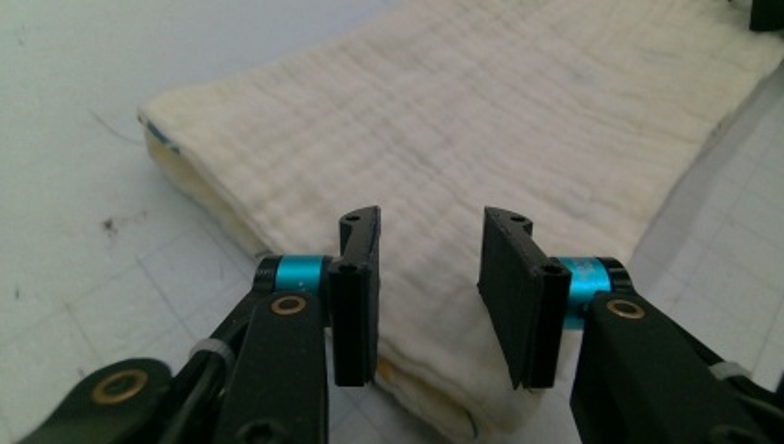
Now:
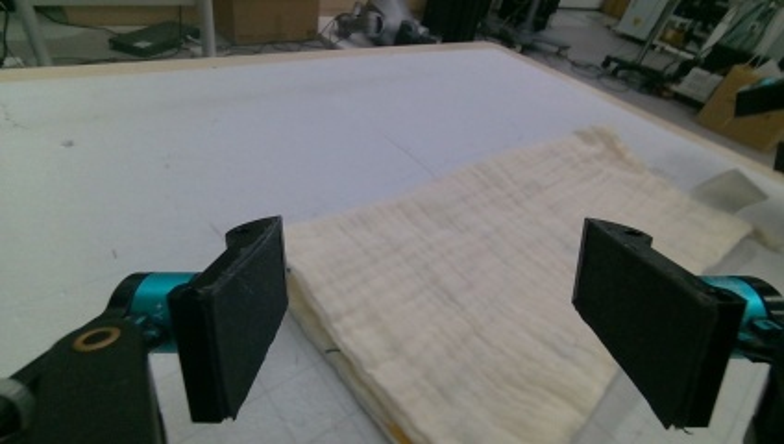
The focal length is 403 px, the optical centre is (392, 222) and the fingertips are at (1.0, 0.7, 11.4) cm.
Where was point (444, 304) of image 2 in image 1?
[413, 168]
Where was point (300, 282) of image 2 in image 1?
[196, 164]
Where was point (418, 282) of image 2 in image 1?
[376, 143]
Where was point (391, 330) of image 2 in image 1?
[336, 211]
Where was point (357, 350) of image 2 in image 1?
[290, 245]
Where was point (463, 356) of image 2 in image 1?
[441, 231]
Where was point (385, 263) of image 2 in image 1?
[326, 124]
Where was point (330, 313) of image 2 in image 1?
[246, 201]
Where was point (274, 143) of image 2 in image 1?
out of view
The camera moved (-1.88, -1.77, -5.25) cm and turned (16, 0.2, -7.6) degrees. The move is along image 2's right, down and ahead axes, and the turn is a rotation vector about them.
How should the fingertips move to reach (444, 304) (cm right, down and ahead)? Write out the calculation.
Match in image 1: (413, 168)
Lens distortion: small
Corrected for the turn = (413, 168) rotated by (-16, -0.2, 7.6) degrees = (411, 284)
Shift in x = 411 - 444 = -33 px
Pixels from centre = 411 - 392 = 19 px
Depth = (focal length * move right - pixels from centre * move ahead) / shift = (403 * (-1.88) - 19 * (-5.25)) / (-33) = (-757.64 - (-99.75)) / (-33) = -657.89 / (-33) = 19.9 cm
Right of the camera = (x - centre x) * depth / focal length = (444 - 392) * 19.9 / 403 = 2.6 cm
Down from the camera = (y - centre y) * depth / focal length = (304 - 222) * 19.9 / 403 = 4.0 cm
From the fingertips = (right, down, depth) - fingertips = (2.6, 4.0, 19.9) - (1.0, 0.7, 11.4) = (1.6, 3.3, 8.5) cm
Would the fingertips close on that exact spot? no
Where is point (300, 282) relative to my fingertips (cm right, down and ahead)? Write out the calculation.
Match in image 1: (196, 164)
Lens distortion: small
Corrected for the turn = (196, 164) rotated by (-16, -0.2, 7.6) degrees = (198, 251)
Shift in x = 198 - 300 = -102 px
Pixels from centre = 198 - 392 = -194 px
Depth = (focal length * move right - pixels from centre * move ahead) / shift = (403 * (-1.88) - (-194) * (-5.25)) / (-102) = (-757.64 - 1018.5) / (-102) = -1776.14 / (-102) = 17.4 cm
Right of the camera = (x - centre x) * depth / focal length = (300 - 392) * 17.4 / 403 = -4.0 cm
Down from the camera = (y - centre y) * depth / focal length = (282 - 222) * 17.4 / 403 = 2.6 cm
From the fingertips = (right, down, depth) - fingertips = (-4.0, 2.6, 17.4) - (1.0, 0.7, 11.4) = (-5.0, 1.9, 6.0) cm
Would the fingertips close on that exact spot? no
